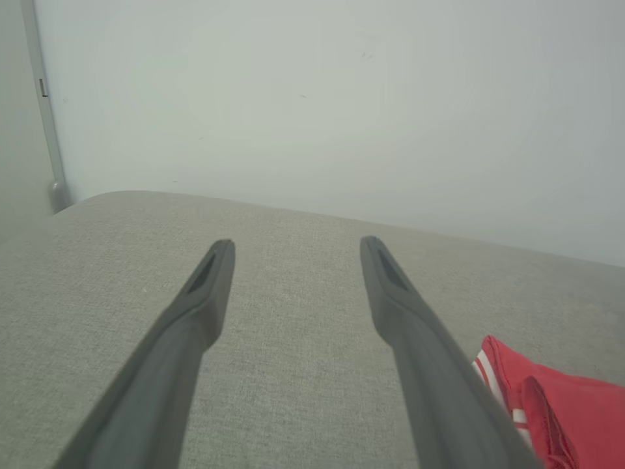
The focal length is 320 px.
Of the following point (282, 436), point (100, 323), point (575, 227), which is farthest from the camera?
point (575, 227)

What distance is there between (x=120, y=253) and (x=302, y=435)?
26.7cm

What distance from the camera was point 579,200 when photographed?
69.0 cm

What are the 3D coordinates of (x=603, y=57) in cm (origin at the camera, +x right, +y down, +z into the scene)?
(54.6, -33.1, 56.0)

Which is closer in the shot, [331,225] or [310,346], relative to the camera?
[310,346]

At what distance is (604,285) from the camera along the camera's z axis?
443 millimetres

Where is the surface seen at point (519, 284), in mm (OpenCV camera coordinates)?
(265, 64, 405)

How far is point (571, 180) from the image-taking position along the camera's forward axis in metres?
0.671

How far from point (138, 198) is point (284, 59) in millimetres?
372

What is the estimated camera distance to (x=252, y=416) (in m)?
0.214

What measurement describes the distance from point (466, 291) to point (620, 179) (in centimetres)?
60.1

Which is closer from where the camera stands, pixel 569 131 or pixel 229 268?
pixel 229 268

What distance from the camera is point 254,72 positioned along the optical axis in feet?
2.020

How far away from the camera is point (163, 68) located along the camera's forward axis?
0.621m

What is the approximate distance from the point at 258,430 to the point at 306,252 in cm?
21.5

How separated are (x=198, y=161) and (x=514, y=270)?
2.099 ft

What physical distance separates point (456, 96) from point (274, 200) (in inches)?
17.08

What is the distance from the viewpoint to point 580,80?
1.906ft

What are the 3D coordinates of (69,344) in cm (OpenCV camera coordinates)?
(-18.4, 8.4, 23.8)

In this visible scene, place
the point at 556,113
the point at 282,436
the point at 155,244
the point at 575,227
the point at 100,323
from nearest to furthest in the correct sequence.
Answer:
the point at 282,436
the point at 100,323
the point at 155,244
the point at 556,113
the point at 575,227

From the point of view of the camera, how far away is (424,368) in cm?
6.4

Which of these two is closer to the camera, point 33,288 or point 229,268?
point 229,268

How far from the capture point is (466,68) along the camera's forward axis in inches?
23.02
